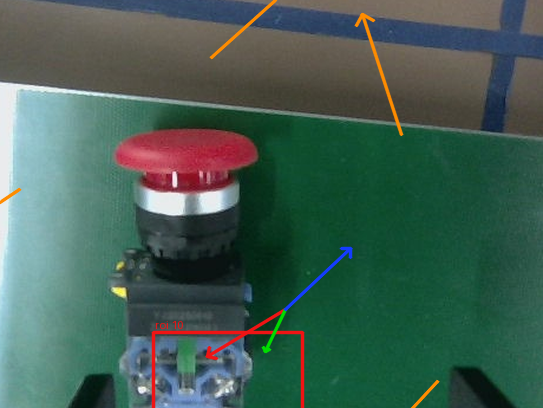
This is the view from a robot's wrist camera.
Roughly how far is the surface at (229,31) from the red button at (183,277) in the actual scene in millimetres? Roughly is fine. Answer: Around 124 mm, point to point.
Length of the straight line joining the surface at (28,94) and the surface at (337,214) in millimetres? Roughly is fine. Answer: Looks like 104 mm.
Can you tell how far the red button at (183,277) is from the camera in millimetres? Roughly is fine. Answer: 155 mm.
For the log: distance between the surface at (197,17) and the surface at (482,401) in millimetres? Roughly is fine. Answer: About 181 mm, straight-line.
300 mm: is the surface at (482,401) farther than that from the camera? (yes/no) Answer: no
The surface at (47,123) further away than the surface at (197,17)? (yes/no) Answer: no
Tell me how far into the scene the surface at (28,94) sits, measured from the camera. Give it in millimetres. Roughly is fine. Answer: It's roughly 165 mm from the lens.
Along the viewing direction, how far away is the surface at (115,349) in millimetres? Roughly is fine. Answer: Its depth is about 179 mm.
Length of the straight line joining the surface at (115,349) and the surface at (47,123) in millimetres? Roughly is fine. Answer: Just about 76 mm.
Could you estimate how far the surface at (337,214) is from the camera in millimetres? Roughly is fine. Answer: Close to 177 mm.
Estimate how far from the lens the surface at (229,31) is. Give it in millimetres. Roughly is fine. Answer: I'd estimate 234 mm.
